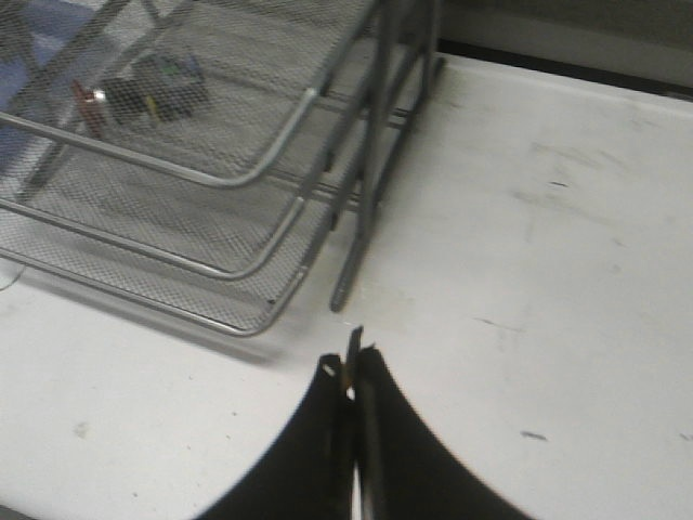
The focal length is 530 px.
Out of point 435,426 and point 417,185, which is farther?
point 417,185

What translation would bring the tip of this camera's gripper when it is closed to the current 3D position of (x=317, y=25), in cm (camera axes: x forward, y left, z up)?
(17.7, 1.7, 15.3)

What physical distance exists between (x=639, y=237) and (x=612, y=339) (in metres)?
0.094

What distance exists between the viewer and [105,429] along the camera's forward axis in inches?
13.52

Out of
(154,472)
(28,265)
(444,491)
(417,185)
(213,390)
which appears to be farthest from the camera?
(417,185)

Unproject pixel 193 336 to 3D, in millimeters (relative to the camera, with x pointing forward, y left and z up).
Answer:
(377, 106, -63)

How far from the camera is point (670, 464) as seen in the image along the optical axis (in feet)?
1.073

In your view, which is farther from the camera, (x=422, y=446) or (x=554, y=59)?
(x=554, y=59)

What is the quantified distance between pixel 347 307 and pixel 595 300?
179 millimetres

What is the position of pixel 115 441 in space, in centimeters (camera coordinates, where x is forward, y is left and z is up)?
(33.9, 14.4, -12.2)

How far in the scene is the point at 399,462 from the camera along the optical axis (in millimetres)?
72

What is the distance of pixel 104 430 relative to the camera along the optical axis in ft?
1.126

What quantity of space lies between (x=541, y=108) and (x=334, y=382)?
0.460m

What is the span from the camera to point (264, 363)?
36.6 cm

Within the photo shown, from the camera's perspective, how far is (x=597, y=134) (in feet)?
1.547

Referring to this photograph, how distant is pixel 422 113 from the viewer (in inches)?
19.34

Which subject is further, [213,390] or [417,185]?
[417,185]

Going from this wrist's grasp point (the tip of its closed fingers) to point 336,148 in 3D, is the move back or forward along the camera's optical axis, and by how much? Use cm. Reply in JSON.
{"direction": "forward", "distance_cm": 17.7}

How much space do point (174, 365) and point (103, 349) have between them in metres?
0.053

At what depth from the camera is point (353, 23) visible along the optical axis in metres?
0.253

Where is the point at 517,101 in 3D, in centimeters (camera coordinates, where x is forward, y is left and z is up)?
(49.6, -16.1, 13.5)

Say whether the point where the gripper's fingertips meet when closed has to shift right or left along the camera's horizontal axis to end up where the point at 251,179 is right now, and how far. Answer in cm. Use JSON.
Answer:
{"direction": "left", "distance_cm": 4.5}

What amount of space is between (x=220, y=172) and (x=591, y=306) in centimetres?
28.2

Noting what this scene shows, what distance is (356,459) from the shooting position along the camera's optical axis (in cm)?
9.6

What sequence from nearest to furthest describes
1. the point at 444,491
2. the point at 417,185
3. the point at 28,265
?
the point at 444,491 → the point at 28,265 → the point at 417,185

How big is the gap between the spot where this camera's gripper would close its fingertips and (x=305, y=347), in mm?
260

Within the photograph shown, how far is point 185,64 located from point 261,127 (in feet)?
0.233
